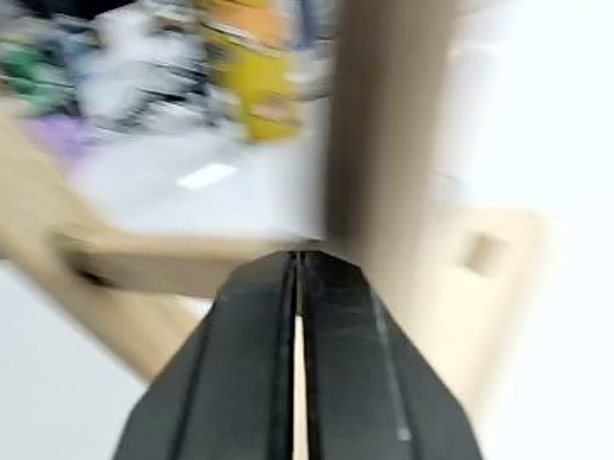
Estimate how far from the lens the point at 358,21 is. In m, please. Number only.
0.082
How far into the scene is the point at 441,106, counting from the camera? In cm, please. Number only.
9.1
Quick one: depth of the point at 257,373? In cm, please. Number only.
6.3
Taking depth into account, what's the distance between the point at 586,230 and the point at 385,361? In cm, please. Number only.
35.1
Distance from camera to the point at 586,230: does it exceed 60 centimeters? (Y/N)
N.
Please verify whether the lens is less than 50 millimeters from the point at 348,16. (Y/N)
N.
